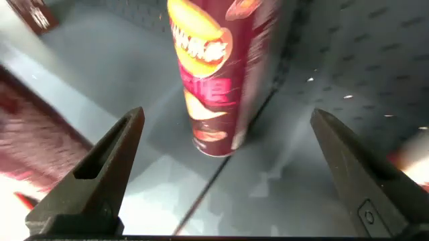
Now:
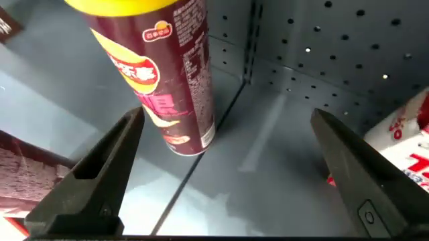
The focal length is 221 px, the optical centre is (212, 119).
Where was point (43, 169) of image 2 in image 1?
[79, 150]
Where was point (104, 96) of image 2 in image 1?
[132, 92]
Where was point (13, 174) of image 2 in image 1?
[54, 149]
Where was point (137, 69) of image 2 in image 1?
[210, 45]
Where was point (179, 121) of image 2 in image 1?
[225, 112]
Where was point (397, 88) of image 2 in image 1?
out of view
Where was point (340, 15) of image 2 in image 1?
[389, 25]
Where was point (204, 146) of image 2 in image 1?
[233, 148]
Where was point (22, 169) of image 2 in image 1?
[62, 147]
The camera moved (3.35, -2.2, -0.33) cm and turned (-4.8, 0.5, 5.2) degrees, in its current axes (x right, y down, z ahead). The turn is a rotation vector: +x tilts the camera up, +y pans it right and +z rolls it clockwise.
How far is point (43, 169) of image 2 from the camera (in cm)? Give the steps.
Match in image 1: (79, 150)
Lens distortion: small
With the camera's turn undone = (79, 150) rotated by (4.8, -0.5, -5.2) degrees = (80, 143)
Disparity in x = 80 − 43 = 37 px
Pixels from centre = 80 − 212 = -132 px
Depth = (focal length × move right − pixels from centre × move ahead) / disparity = (221 × 3.35 − (-132) × (-0.33)) / 37 = (740.35 − 43.56) / 37 = 696.79 / 37 = 18.8 cm
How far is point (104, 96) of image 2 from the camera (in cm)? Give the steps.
Match in image 1: (132, 92)
Lens distortion: small
With the camera's turn undone = (132, 92) rotated by (4.8, -0.5, -5.2) degrees = (126, 80)
Disparity in x = 126 − 104 = 22 px
Pixels from centre = 126 − 212 = -86 px
Depth = (focal length × move right − pixels from centre × move ahead) / disparity = (221 × 3.35 − (-86) × (-0.33)) / 22 = (740.35 − 28.38) / 22 = 711.97 / 22 = 32.4 cm
